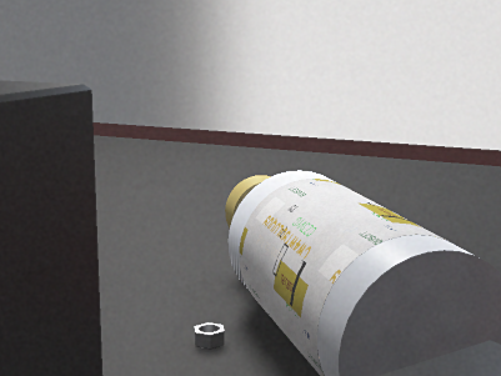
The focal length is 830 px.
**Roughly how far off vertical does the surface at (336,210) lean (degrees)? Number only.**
75

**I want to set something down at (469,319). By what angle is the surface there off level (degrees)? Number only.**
90

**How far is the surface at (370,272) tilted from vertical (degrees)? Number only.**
51

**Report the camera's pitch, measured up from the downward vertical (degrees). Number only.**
78

